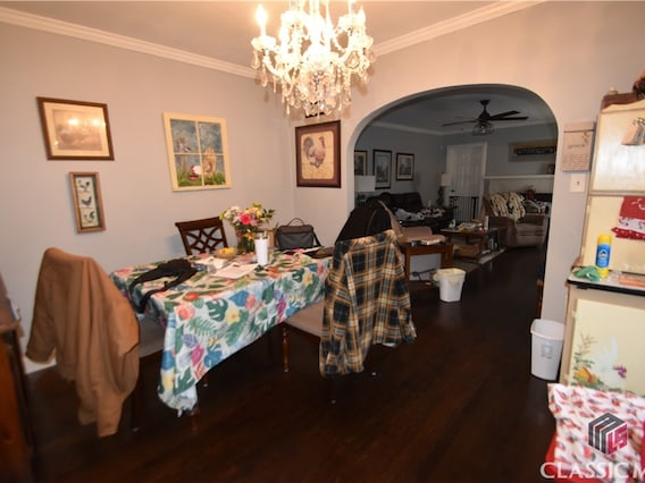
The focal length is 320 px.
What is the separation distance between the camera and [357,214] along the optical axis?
2.92 m

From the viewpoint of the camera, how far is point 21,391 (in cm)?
145

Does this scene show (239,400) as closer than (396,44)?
Yes

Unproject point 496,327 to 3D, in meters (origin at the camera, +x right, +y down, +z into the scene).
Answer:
(1.53, 0.75, 2.87)

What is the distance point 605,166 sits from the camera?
1.76 meters

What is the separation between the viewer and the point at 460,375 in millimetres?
2205

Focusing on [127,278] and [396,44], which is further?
[396,44]

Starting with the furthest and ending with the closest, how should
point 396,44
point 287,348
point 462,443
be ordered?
point 396,44 > point 287,348 > point 462,443

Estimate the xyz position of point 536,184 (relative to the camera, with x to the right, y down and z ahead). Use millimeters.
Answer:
(4617, -1239, 7048)

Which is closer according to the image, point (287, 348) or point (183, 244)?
point (287, 348)

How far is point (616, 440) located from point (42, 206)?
3251 mm

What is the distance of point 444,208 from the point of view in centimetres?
741

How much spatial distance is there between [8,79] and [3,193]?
0.76 meters

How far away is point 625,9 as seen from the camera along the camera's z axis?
1891mm

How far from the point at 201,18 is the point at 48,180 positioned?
5.31 feet

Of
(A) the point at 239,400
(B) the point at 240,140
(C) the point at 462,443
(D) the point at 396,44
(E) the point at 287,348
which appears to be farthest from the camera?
(B) the point at 240,140

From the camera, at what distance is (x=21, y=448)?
3.92 feet

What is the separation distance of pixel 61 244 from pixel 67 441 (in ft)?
4.68

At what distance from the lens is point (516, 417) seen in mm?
1824

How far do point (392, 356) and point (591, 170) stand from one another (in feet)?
5.74

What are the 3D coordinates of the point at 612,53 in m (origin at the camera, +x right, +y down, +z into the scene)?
(1.73, -1.12, 1.95)

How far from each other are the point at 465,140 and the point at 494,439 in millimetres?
7685

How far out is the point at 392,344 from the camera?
202 cm
